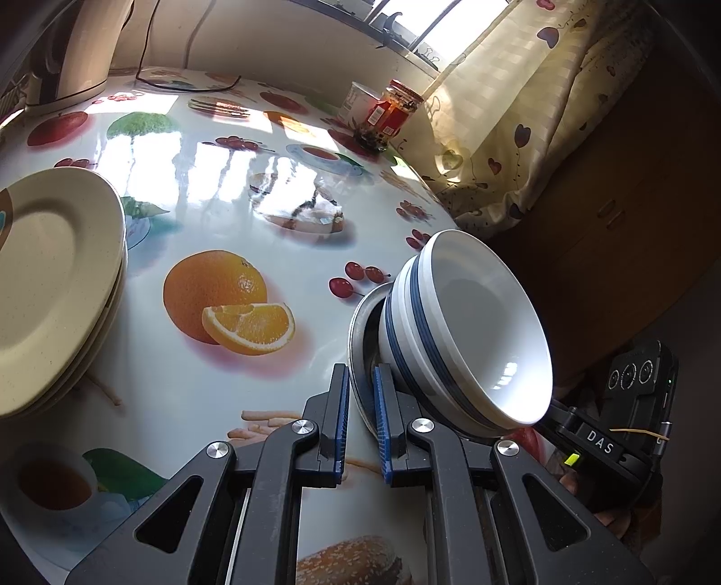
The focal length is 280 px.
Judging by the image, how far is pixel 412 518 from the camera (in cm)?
12.8

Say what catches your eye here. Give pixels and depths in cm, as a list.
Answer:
- shallow metal plate (360, 355): 12.4 cm
- fruit-printed tablecloth (216, 211): 17.6 cm

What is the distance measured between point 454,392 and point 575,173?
43.69 inches

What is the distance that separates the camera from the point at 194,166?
187mm

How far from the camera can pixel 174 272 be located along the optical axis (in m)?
0.135

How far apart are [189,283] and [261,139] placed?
0.717ft

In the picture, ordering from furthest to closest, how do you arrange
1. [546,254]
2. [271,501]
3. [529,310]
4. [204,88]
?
1. [546,254]
2. [204,88]
3. [529,310]
4. [271,501]

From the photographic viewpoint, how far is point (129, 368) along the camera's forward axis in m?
0.095

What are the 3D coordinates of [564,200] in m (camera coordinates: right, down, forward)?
(0.762, -0.377, 0.761)

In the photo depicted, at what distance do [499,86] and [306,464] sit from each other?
708mm

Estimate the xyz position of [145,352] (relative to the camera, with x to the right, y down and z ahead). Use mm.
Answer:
(-104, 25, 104)

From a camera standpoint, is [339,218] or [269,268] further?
[339,218]

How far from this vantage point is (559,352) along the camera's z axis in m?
0.823

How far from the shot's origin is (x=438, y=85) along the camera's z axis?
0.481m

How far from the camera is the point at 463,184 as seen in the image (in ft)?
1.979

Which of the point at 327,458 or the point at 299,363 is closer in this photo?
the point at 327,458

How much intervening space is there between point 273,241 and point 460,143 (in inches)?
21.49

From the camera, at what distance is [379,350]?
0.416 ft
